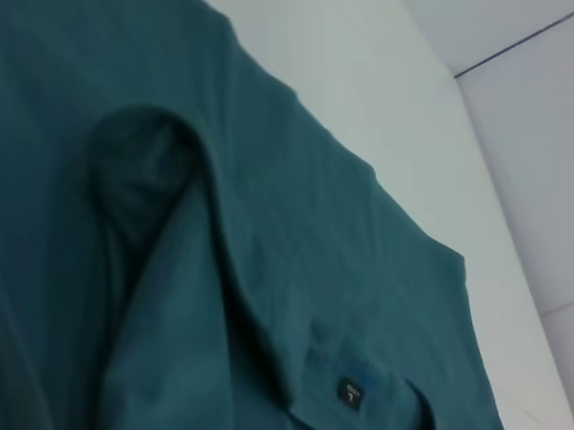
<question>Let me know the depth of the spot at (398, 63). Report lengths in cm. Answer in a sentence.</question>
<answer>The distance from the camera to the spot at (398, 63) is 94.6 cm.</answer>
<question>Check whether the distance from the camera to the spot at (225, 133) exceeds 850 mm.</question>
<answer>Nope</answer>
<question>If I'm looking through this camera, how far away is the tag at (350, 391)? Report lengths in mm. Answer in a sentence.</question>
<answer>In camera coordinates, the tag at (350, 391) has a depth of 419 mm.</answer>
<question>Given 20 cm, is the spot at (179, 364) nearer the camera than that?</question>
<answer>Nope</answer>
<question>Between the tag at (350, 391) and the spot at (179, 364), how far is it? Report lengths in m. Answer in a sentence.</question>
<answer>In the real scene, the spot at (179, 364) and the tag at (350, 391) are separated by 0.152 m, point to point.</answer>
